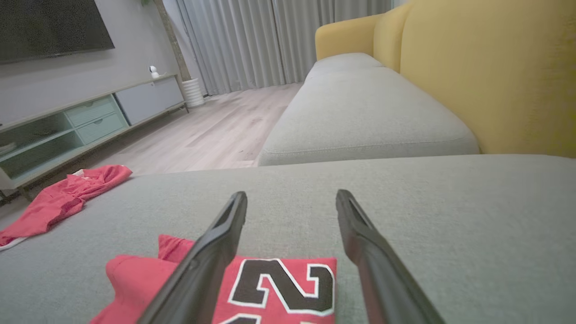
the spot at (338, 141) depth value (centimeters): 56
true distance the yellow backrest at (495, 67) to the spot at (455, 250) (centimeters): 50
range to the yellow backrest at (495, 67) (centimeters): 46
the spot at (455, 250) depth (centimeters): 21
range to the spot at (320, 70) (centimeters): 163
